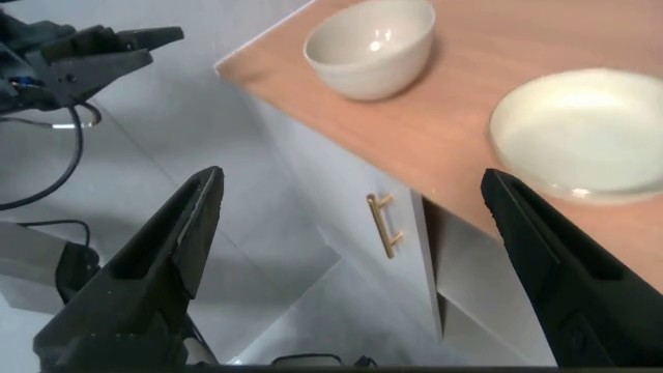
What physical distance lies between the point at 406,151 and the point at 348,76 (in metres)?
0.094

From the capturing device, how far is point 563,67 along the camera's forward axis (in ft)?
1.197

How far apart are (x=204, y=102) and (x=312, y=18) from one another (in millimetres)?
255

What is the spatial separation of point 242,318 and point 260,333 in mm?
124

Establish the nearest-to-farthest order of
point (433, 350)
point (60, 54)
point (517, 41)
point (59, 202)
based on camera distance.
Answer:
point (60, 54) → point (517, 41) → point (59, 202) → point (433, 350)

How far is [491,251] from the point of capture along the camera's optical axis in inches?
24.82

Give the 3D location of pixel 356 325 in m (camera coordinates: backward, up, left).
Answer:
(-1.010, -0.419, -0.080)

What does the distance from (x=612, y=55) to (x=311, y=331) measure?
0.979m

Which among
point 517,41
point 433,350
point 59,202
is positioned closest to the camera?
point 517,41

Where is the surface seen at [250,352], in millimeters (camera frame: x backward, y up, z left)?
(-1081, -536, 256)

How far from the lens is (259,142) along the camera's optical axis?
0.731 metres

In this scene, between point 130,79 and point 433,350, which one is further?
point 433,350

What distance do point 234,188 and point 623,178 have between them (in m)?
0.666

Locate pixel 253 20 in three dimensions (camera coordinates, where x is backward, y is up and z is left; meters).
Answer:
(-0.605, 0.298, 0.138)

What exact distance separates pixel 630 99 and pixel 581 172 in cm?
8.6

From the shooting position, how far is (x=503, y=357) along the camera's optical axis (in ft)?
2.452

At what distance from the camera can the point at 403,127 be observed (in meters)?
0.357

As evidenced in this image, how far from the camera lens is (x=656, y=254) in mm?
216

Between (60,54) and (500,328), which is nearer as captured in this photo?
(60,54)

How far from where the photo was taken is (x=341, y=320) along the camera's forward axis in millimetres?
1035

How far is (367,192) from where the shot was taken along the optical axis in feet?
1.477

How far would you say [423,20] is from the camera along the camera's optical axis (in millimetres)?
379
